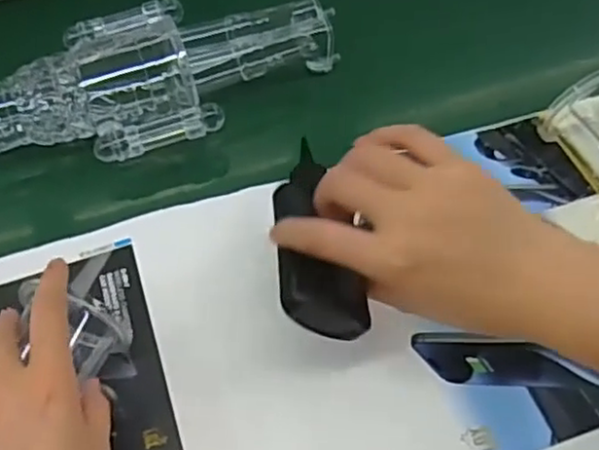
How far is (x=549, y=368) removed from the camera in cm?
42.9

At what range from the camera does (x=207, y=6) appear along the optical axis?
68.5 centimetres

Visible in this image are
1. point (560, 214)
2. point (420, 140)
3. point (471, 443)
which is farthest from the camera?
point (560, 214)

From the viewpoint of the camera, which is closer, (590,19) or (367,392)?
(367,392)

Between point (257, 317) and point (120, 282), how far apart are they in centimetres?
9.4

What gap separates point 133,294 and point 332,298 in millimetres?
144

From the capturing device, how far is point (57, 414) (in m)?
0.31

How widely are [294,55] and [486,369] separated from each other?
28.0 cm

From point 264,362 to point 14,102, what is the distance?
0.843 feet

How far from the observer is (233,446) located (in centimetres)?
39.9

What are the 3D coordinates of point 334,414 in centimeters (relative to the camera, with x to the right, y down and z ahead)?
(2.0, 11.2, 41.6)

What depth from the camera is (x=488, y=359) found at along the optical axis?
1.409 feet

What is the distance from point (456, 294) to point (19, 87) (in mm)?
335

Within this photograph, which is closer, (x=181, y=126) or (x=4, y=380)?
(x=4, y=380)

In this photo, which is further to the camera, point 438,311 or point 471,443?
point 471,443

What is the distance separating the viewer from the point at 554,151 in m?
0.52

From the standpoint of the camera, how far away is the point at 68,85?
0.48 meters

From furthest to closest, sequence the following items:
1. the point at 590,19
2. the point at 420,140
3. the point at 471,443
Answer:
the point at 590,19
the point at 471,443
the point at 420,140

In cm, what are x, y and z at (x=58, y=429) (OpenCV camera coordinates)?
(-10.8, 9.1, 30.5)

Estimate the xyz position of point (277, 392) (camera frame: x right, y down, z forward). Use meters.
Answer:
(-0.014, 0.100, 0.418)

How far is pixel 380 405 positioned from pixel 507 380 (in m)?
0.08

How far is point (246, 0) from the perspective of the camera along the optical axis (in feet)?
2.29

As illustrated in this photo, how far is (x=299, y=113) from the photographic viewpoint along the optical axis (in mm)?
729
